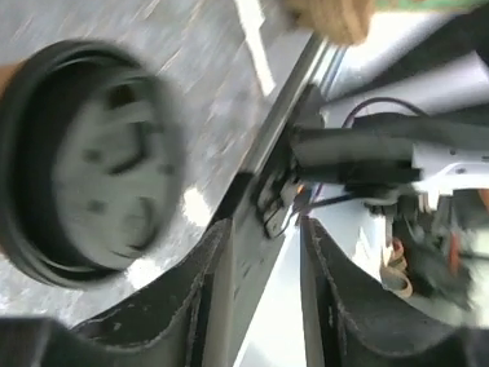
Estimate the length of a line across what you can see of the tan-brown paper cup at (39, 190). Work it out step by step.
Real span ≈ 7.6 cm
Opposite edges: (1, 66), (68, 285)
Apparent span = sqrt((68 - 1)^2 + (285 - 66)^2) = 229 px
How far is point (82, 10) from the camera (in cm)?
29.3
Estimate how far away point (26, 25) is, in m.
0.258
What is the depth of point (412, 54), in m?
0.152
